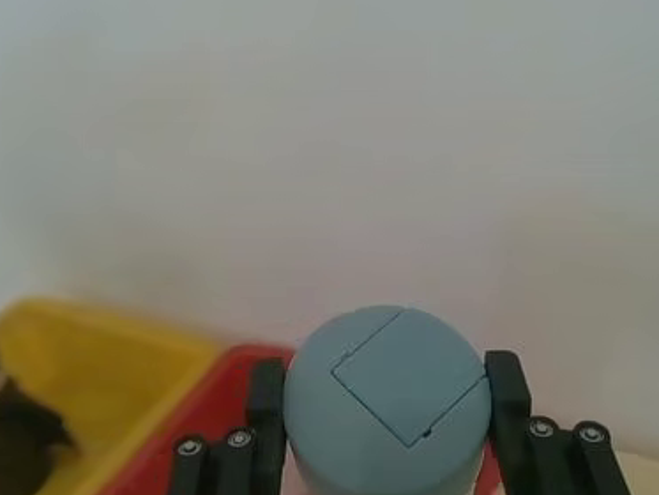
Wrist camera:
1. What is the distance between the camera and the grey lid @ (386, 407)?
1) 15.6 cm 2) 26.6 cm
1
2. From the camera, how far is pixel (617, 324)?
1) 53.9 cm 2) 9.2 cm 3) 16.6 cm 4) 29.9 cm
4
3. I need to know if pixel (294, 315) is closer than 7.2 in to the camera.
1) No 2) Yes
1
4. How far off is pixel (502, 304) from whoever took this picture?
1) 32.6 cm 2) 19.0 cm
1
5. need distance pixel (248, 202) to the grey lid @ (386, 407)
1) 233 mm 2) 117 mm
1
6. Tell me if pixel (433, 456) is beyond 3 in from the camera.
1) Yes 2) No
1
